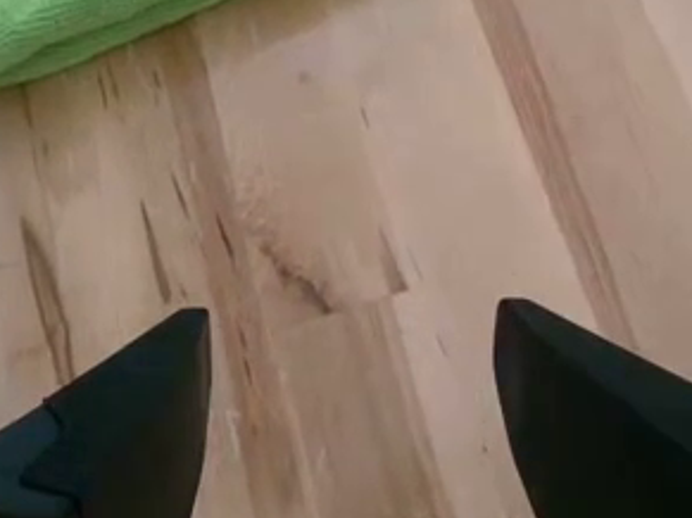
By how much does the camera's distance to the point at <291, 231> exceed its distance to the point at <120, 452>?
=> Around 0.168m, I think.
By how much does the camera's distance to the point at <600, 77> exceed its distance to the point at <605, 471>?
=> Around 0.142m, I think.
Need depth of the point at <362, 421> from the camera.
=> 0.214m or so.
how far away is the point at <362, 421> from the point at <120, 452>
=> My estimate is 0.153m.
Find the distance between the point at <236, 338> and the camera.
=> Around 0.228m.
